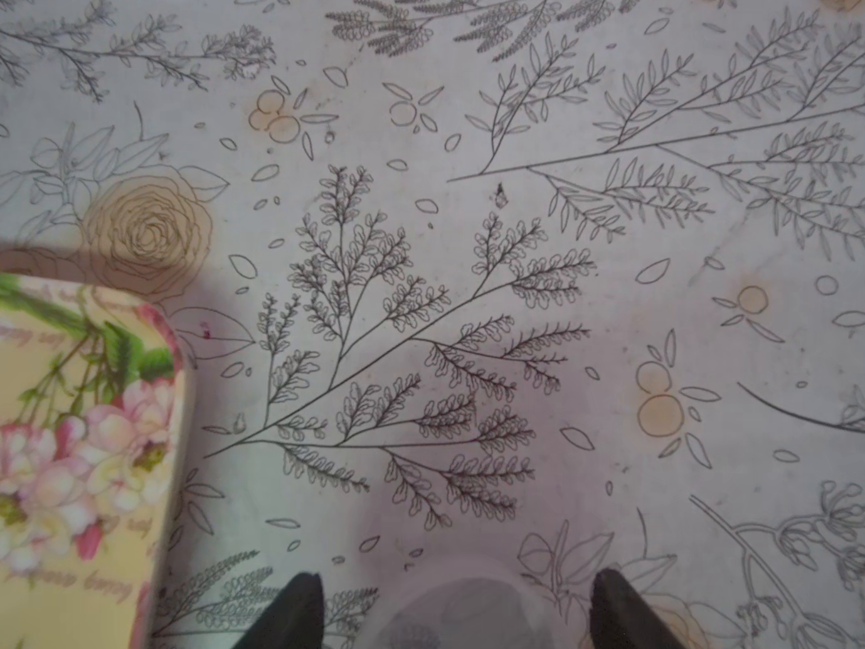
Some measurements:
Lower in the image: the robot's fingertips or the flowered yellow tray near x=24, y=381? the robot's fingertips
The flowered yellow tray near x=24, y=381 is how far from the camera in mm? 118
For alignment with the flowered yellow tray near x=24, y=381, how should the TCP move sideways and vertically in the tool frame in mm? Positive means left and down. (121, -30)
